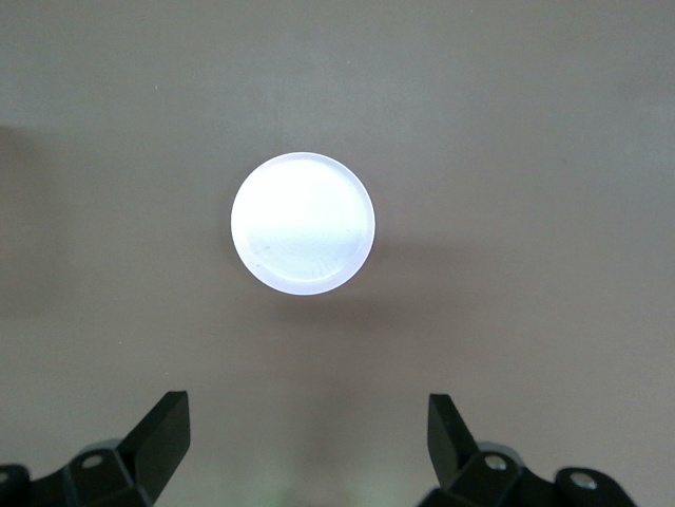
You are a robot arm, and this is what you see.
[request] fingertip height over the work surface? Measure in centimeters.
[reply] I'd estimate 39.3 centimeters.
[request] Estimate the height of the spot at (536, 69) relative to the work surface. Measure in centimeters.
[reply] It's 0.0 centimeters up.
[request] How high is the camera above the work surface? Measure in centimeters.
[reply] The camera is at 54.1 centimeters.
